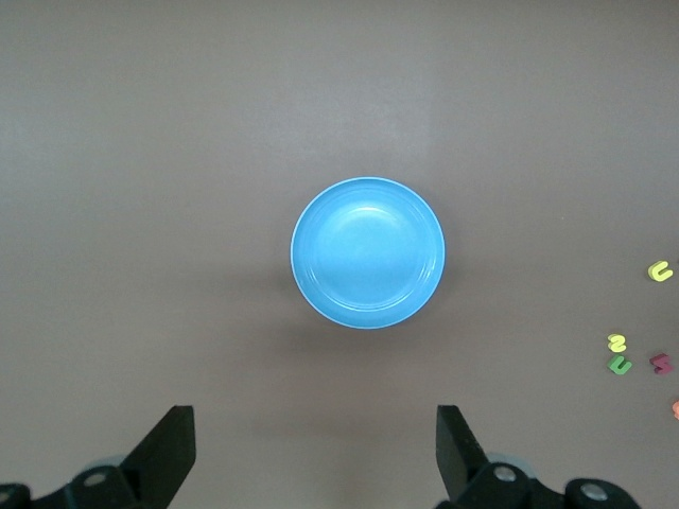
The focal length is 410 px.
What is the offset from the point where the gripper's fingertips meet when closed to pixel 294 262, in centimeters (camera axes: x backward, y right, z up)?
(-36.4, -5.2, 5.8)

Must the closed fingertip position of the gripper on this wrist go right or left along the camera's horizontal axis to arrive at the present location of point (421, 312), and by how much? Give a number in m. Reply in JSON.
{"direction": "right", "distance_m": 0.118}

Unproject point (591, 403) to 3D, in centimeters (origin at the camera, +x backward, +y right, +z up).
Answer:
(-58.0, 35.4, -20.6)

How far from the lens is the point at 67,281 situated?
56.3 cm

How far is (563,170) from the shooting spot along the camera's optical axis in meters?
0.527

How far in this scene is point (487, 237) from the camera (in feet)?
1.782

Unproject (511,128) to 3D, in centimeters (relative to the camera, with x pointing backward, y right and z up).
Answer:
(-52.0, 21.5, 16.6)

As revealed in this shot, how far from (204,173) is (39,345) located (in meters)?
0.345

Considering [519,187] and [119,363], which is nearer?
[519,187]

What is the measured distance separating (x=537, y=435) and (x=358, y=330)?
0.998 feet

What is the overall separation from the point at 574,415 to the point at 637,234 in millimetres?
266

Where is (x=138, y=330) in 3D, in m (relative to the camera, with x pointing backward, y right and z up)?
(-0.573, -0.286, -0.100)

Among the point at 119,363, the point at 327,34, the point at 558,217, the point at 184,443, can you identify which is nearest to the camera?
the point at 184,443

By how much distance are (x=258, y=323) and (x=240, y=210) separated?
0.157 meters

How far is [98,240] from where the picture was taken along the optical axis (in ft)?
1.813

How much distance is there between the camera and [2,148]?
53.4cm

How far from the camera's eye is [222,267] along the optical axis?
556 millimetres

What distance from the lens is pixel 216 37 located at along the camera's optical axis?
508 mm

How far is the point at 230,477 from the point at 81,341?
293mm

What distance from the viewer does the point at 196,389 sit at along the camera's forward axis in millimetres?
586

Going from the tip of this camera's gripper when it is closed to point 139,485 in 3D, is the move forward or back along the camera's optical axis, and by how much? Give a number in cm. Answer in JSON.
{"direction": "back", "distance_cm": 5.2}

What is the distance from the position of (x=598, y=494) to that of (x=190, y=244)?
534 millimetres

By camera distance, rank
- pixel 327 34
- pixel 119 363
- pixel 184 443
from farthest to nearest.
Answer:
pixel 119 363, pixel 327 34, pixel 184 443

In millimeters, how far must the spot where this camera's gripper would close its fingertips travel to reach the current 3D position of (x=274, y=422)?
471

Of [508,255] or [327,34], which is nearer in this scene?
[327,34]

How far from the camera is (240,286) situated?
56.0 cm
